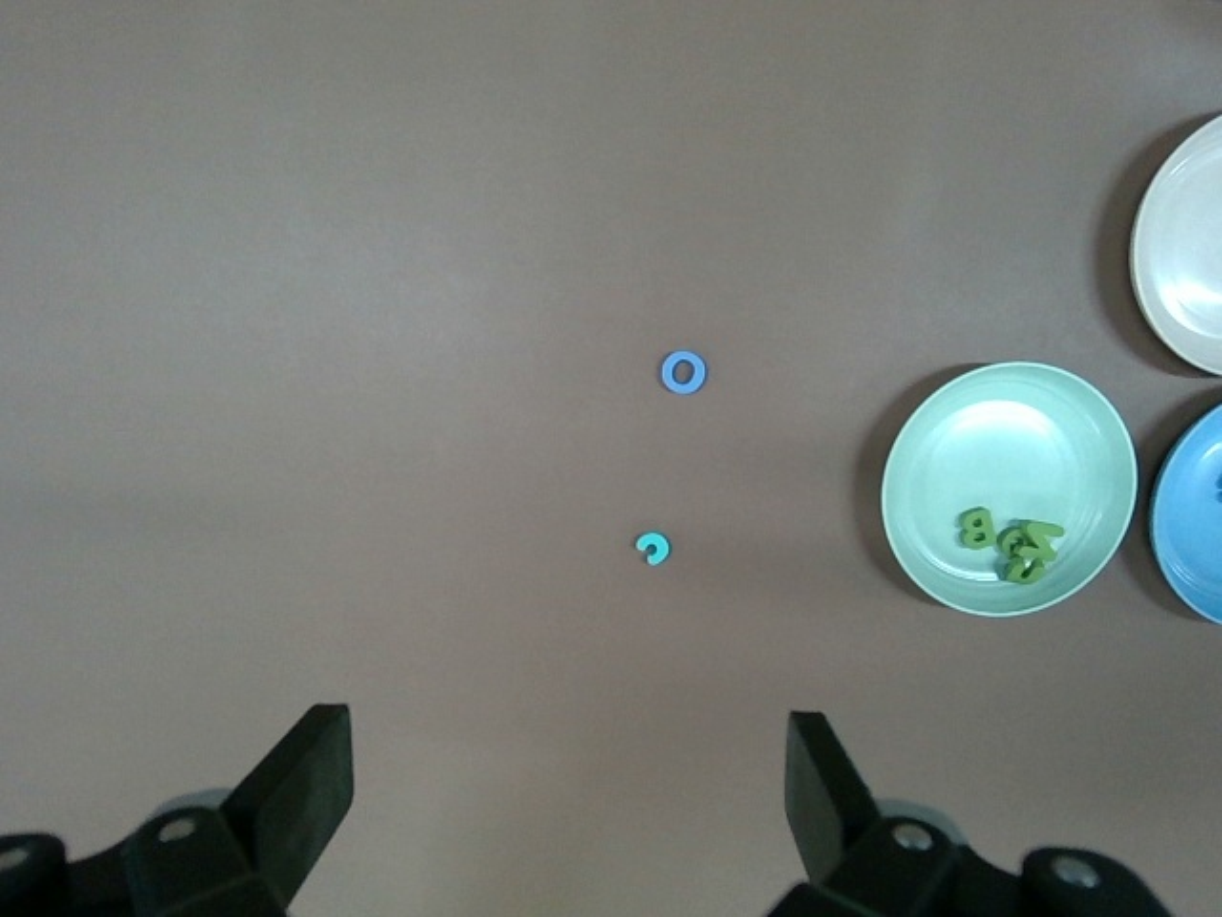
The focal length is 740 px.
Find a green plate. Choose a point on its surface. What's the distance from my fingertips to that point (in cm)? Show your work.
Where the fingertips would meet: at (570, 746), depth ≈ 16.4 cm
Green plate: at (1020, 440), depth ≈ 58.1 cm
Ahead = object depth - fingertip depth = 58.1 - 16.4 = 41.7 cm
Right of the fingertips ≈ 32.9 cm
Down from the fingertips ≈ -8.3 cm
Distance = √(ahead² + right² + down²) = √(41.7² + 32.9² + (-8.3)²) = 53.8 cm
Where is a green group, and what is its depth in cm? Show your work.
Location: (1024, 543)
Edges: (960, 536), (1053, 557)
Apparent span = √((1053 - 960)² + (557 - 536)²) = 95 px
Actual span ≈ 7.6 cm
Depth = focal length × actual span / apparent span = 740 × 7.6 / 95 = 59.2 cm
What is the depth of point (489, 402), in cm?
56.9
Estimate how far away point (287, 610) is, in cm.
59.0
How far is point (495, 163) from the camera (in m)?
0.54
